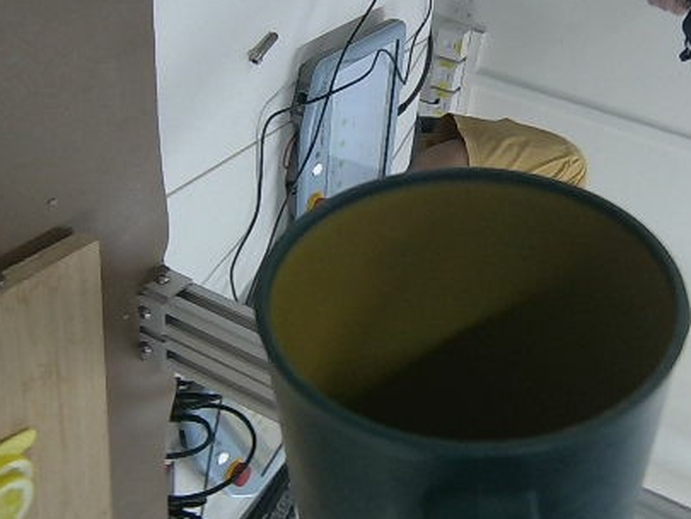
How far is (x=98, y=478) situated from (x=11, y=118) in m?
0.277

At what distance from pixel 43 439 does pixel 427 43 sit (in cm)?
83.5

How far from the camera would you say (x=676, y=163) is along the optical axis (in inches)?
88.56

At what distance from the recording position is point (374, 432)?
0.449ft

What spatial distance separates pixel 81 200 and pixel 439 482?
391 millimetres

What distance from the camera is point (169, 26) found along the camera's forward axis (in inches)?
25.53

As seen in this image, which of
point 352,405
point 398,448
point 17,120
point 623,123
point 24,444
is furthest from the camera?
point 623,123

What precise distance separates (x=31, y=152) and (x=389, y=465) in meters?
0.355

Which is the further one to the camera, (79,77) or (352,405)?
(79,77)

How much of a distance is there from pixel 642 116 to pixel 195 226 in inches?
71.58

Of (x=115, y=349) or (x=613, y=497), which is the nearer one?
(x=613, y=497)

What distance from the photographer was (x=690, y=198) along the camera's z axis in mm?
2270

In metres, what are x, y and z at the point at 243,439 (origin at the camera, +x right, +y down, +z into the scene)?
(-0.126, 0.223, 1.008)

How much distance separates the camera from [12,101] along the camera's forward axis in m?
0.411

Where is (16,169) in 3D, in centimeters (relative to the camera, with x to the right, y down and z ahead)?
(-17.2, -4.7, 43.1)

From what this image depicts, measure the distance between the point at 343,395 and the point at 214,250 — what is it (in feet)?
2.128

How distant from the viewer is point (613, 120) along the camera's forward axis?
2295mm

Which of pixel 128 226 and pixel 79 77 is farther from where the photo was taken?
pixel 128 226

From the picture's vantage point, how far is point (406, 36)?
1.077 metres

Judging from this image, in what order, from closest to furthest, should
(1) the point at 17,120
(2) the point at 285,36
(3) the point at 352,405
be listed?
1. (3) the point at 352,405
2. (1) the point at 17,120
3. (2) the point at 285,36

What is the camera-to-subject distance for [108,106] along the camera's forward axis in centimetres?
47.0

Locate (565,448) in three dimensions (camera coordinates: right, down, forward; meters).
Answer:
(0.038, 0.033, 0.137)

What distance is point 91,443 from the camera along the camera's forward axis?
0.554m
